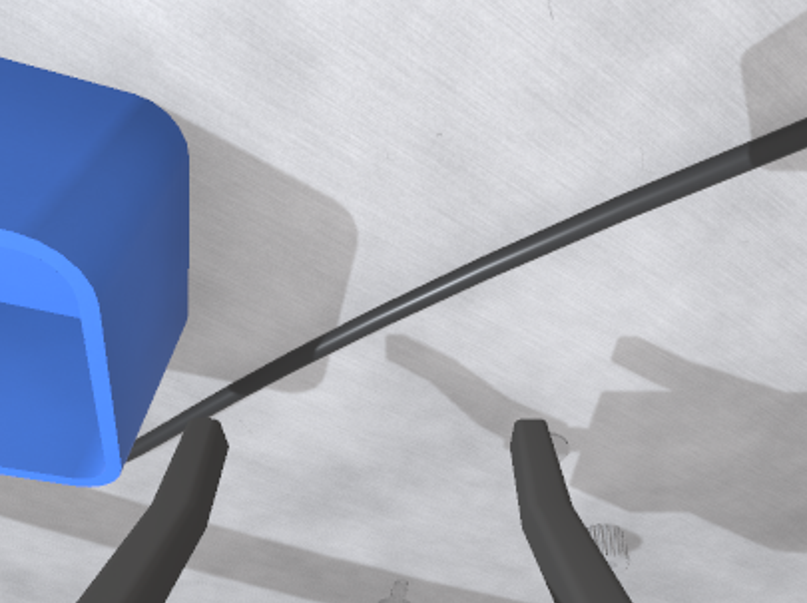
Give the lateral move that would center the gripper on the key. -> Right 1 mm.
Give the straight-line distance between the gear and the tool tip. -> 177 mm.
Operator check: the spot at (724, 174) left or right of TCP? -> Right.
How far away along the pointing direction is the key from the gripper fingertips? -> 56 mm.
